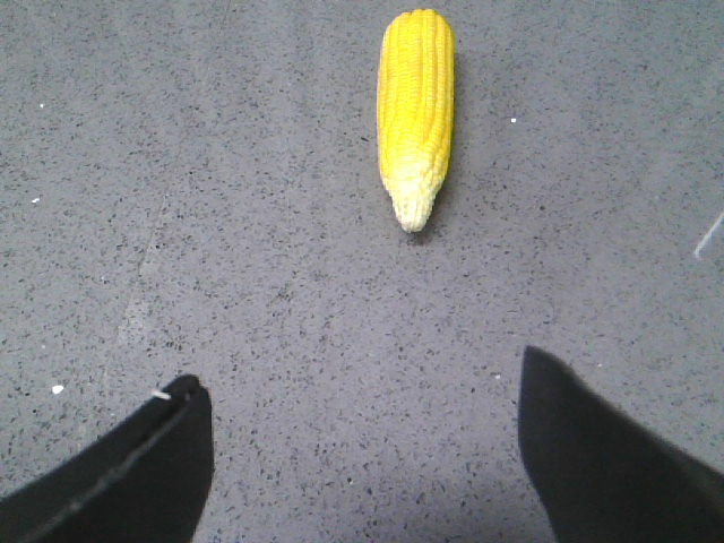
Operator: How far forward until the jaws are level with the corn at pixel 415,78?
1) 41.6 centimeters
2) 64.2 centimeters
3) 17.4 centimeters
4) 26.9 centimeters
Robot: 4)
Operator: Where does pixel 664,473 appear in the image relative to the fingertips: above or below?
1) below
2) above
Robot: 1)
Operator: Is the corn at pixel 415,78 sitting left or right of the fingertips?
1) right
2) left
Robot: 1)
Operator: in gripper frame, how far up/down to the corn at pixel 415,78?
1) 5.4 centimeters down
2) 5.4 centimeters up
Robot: 2)
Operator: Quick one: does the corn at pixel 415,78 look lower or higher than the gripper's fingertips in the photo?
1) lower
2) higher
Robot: 2)
